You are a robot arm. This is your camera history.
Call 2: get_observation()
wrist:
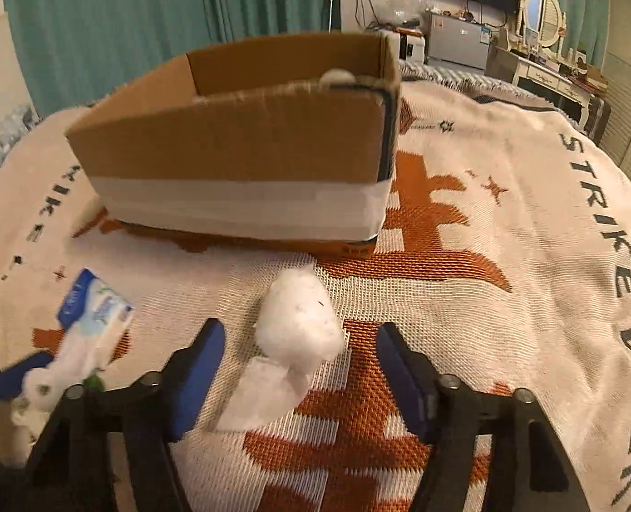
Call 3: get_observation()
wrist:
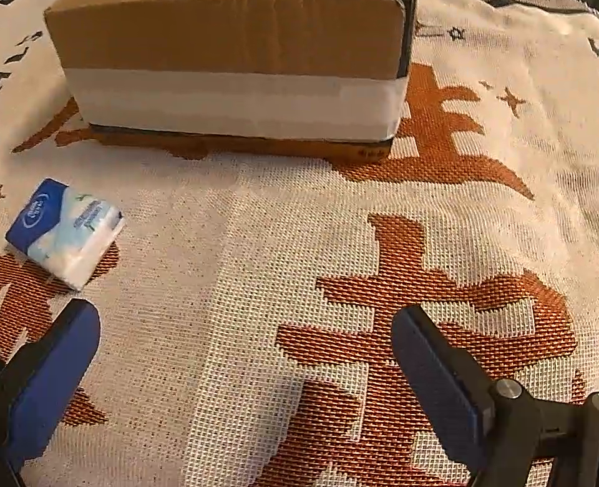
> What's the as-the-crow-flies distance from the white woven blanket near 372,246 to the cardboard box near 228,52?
121 mm.
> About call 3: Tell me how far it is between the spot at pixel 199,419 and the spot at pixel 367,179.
162 mm.
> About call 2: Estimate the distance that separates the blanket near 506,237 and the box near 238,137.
210 mm.
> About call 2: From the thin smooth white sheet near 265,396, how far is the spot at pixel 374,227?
106 mm.
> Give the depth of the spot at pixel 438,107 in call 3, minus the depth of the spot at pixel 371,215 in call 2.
122 mm.
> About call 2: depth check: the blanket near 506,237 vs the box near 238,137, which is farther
The blanket.
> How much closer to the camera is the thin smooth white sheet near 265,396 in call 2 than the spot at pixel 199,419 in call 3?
24 mm.
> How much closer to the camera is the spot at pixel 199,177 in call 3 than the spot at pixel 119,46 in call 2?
517 mm.
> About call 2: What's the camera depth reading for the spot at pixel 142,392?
65 mm.
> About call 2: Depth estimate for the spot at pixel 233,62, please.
235 mm.
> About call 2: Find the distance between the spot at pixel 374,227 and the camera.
155 mm.
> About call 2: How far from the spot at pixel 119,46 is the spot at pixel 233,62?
1189 mm.
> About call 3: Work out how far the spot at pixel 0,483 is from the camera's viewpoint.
40 mm.
